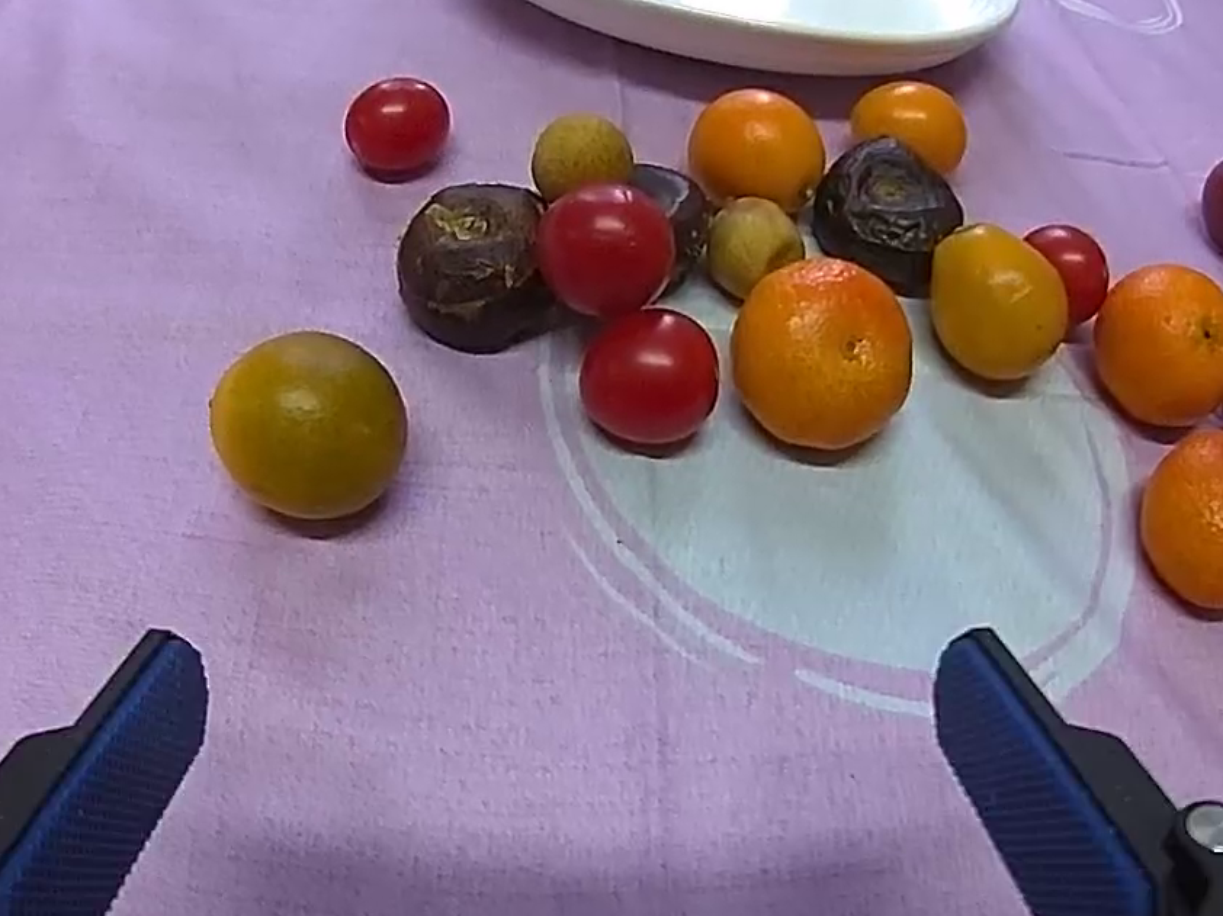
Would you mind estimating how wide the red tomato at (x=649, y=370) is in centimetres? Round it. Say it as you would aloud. Three centimetres
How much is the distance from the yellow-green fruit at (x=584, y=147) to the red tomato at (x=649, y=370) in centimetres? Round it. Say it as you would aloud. Six centimetres
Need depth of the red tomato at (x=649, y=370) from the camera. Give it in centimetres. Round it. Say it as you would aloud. Nineteen centimetres
